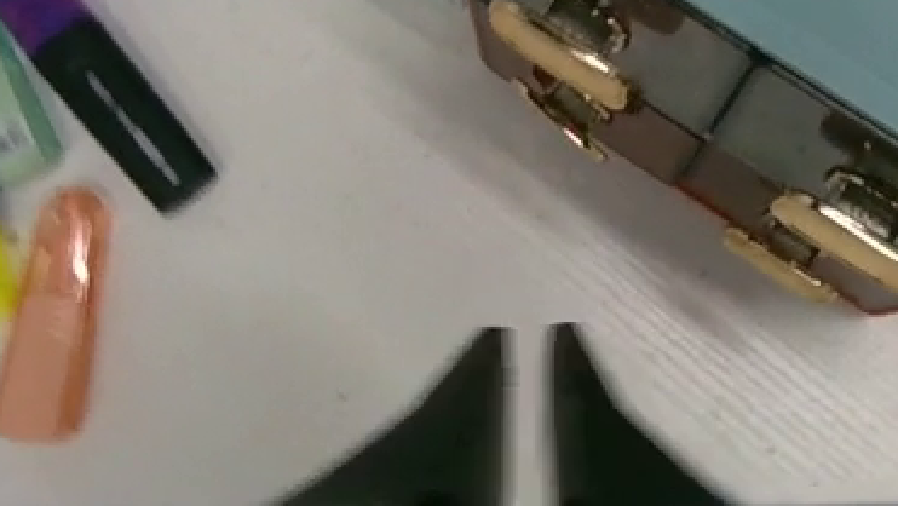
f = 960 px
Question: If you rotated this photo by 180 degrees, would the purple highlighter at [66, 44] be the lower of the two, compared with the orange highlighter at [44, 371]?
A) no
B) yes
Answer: B

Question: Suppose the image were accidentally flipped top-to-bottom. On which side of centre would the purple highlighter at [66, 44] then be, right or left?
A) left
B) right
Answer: A

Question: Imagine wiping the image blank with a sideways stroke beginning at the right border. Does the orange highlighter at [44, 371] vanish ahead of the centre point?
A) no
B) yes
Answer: A

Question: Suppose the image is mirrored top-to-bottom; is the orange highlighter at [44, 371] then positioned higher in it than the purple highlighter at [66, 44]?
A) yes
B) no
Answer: A

